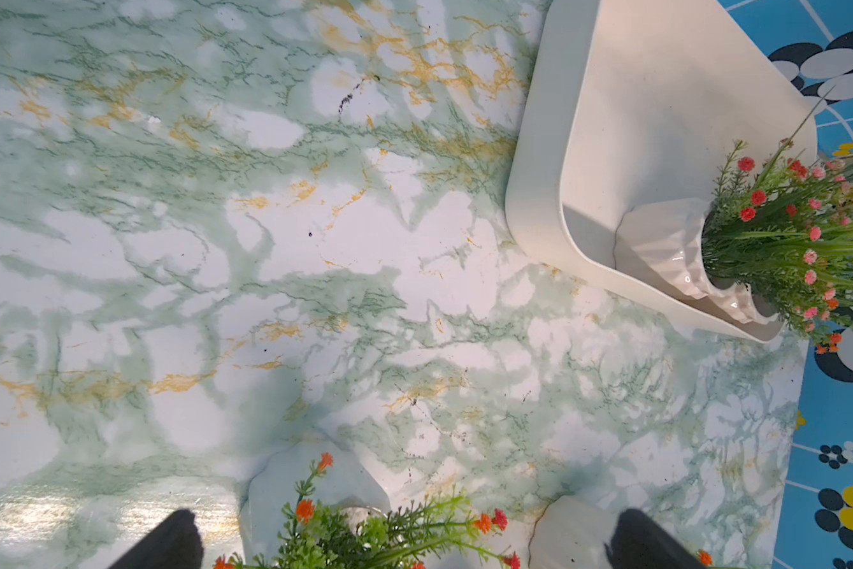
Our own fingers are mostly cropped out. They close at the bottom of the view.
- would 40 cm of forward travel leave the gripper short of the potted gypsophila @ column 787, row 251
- No.
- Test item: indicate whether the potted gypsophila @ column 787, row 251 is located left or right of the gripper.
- Right.
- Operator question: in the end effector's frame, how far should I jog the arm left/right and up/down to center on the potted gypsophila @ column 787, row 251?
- 30.7 cm to the right / 3.8 cm down.
